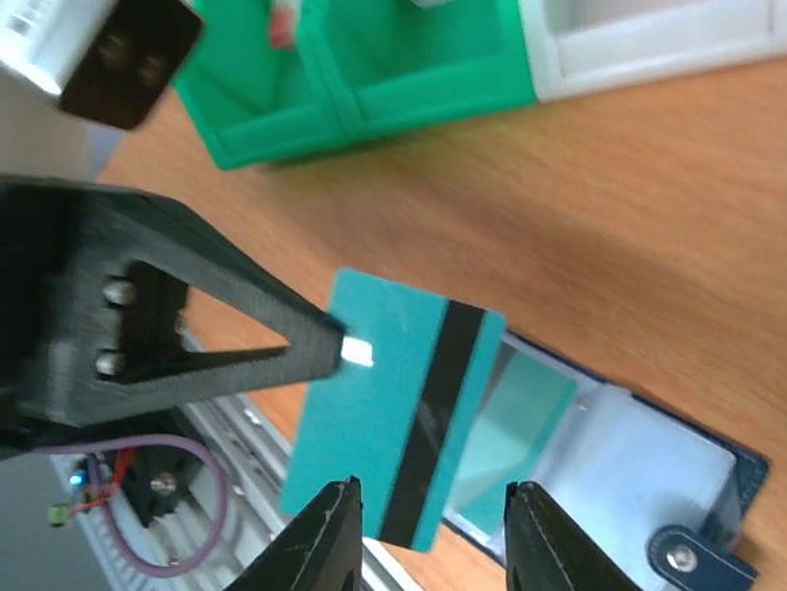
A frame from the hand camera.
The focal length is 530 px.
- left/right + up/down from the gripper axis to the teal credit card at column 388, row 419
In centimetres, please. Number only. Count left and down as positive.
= 1.4, 2.9
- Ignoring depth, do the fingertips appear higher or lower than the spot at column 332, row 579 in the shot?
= higher
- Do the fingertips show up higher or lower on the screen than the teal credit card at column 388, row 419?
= lower
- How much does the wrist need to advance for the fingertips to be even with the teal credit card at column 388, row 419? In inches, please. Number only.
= 2.6
